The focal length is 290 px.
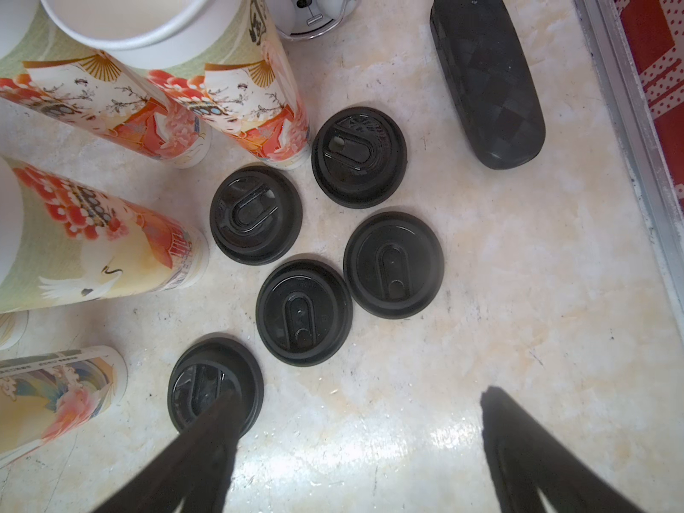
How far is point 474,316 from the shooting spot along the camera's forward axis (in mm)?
249

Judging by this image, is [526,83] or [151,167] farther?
[151,167]

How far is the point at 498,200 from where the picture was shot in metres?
0.25

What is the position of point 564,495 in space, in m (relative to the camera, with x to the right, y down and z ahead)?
(0.046, 0.046, 0.058)

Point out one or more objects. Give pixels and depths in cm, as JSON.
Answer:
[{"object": "black case", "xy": [486, 80], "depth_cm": 22.8}]

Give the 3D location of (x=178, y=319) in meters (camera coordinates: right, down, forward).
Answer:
(-0.160, 0.057, 0.293)

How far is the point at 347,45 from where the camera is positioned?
287mm

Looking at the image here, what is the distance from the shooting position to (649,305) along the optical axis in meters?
0.23

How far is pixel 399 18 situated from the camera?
0.921 ft

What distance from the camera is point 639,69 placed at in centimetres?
28.2

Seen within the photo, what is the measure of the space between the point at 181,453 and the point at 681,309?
1.173ft

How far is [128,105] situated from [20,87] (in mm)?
52

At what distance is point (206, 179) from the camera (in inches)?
11.84

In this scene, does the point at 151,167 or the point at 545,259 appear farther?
the point at 151,167

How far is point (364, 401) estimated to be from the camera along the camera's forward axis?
0.850ft

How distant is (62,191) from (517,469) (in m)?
0.23

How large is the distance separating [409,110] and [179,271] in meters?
0.25

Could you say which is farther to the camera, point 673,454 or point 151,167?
point 151,167
